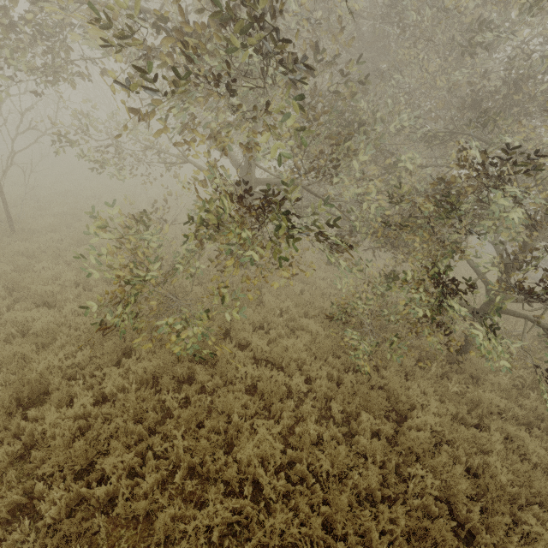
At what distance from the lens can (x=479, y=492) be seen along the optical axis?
4855 mm

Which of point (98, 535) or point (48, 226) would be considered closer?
point (98, 535)

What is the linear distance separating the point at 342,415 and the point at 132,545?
410 centimetres

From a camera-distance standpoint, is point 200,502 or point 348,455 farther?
point 348,455

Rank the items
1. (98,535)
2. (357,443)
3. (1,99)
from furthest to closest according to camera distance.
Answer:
1. (1,99)
2. (357,443)
3. (98,535)

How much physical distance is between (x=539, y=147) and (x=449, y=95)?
2422 millimetres

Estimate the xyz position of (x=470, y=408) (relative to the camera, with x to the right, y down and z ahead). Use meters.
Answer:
(4.60, 3.14, 6.41)

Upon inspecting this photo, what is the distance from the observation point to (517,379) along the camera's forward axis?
269 inches

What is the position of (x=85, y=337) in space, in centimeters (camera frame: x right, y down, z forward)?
(-432, 146, 627)

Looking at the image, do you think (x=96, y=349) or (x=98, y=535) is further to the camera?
(x=96, y=349)

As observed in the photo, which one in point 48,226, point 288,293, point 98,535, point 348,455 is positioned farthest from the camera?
point 48,226

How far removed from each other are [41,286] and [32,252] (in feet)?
9.79

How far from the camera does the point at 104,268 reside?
8.87 meters

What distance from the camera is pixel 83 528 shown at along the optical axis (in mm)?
3662

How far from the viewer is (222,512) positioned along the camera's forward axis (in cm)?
402

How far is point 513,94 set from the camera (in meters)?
5.70

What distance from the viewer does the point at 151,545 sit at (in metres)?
3.64

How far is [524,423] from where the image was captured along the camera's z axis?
6.36 meters

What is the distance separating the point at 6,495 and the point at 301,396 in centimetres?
518

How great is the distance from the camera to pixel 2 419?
4645 mm

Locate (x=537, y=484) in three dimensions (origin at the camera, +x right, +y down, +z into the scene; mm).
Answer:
(4797, 3830, 4992)

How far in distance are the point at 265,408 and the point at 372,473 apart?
2.31 meters

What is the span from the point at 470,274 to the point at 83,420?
14.2 meters
